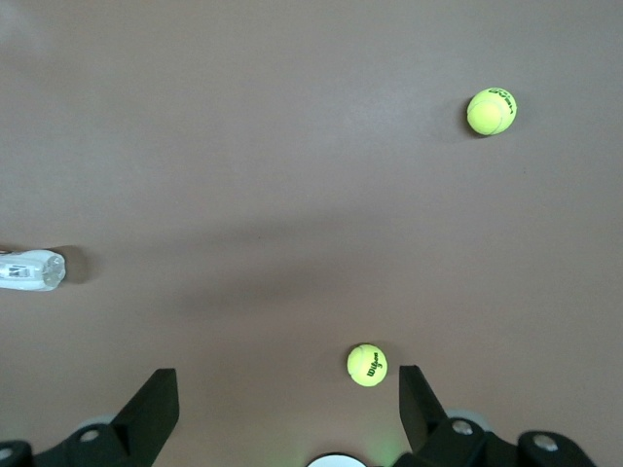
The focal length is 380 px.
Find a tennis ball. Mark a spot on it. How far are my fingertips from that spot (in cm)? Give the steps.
Where the fingertips would meet: at (289, 372), depth ≈ 16.4 cm
Tennis ball: at (492, 109), depth ≈ 52.4 cm
Forward = object depth − fingertip depth = 52.4 − 16.4 = 36.0 cm
Right of the fingertips ≈ 26.0 cm
Down from the fingertips ≈ -23.6 cm
Straight-line distance = √(forward² + right² + down²) = √(36.0² + 26.0² + (-23.6)²) = 50.3 cm
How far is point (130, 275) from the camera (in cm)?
67.3
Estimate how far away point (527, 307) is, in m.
0.636
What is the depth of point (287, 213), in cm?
63.1
